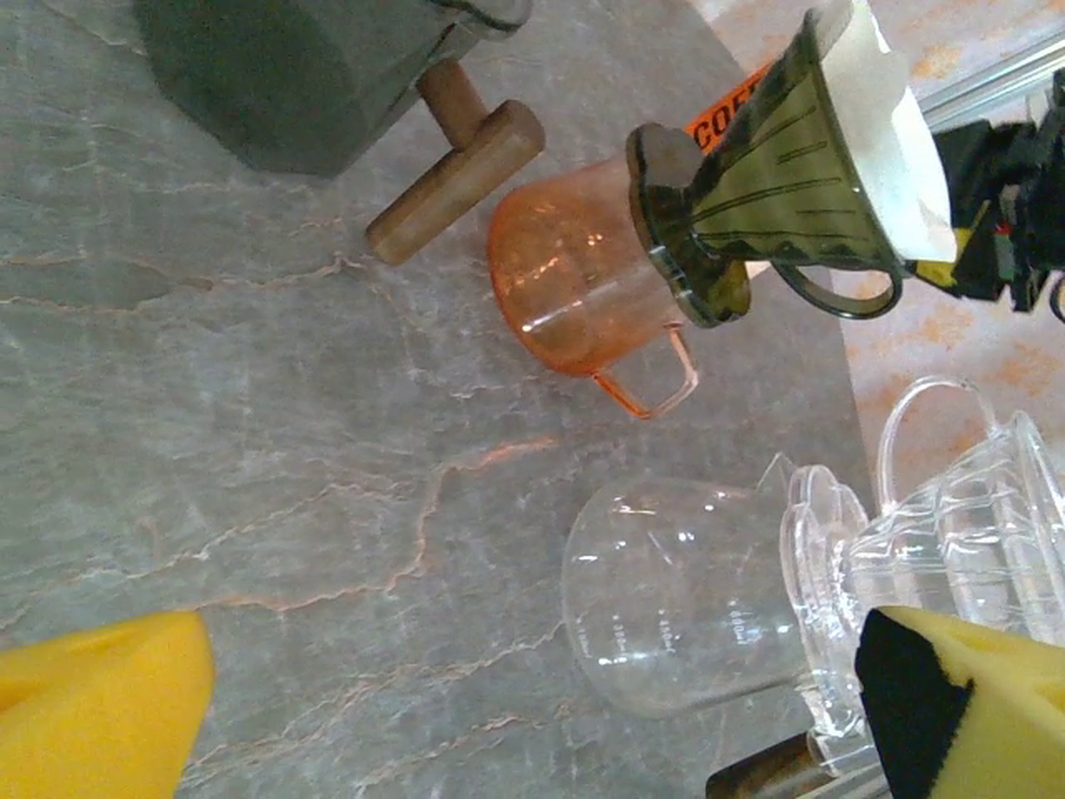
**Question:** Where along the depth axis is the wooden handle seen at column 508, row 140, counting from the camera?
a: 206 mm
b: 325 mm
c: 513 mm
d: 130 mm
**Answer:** a

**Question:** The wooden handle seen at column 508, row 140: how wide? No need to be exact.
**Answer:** 18 mm.

